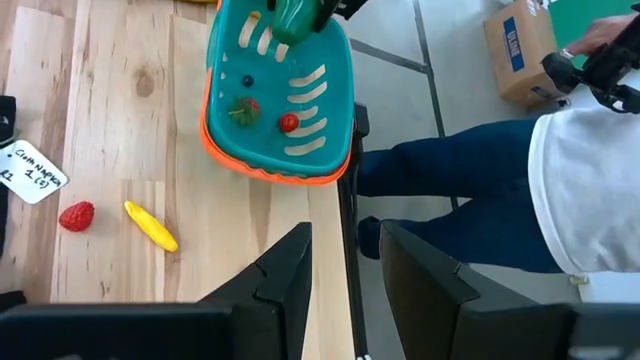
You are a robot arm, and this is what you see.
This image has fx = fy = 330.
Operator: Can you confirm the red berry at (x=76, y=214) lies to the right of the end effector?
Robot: nope
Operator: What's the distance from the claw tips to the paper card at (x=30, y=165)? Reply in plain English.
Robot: The paper card at (x=30, y=165) sits 321 millimetres from the gripper's fingertips.
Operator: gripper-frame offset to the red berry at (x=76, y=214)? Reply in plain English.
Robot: The hand-frame displacement from the fingertips to the red berry at (x=76, y=214) is 227 millimetres to the left, 67 millimetres down and 158 millimetres forward.
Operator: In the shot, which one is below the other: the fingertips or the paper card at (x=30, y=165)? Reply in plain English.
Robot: The fingertips appear below the paper card at (x=30, y=165) in the shot.
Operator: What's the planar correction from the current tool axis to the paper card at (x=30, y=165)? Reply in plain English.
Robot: To line the gripper up with the paper card at (x=30, y=165) in its own frame, it should move 268 millimetres to the left and 27 millimetres down.
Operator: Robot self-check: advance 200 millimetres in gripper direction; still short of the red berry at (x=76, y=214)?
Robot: nope
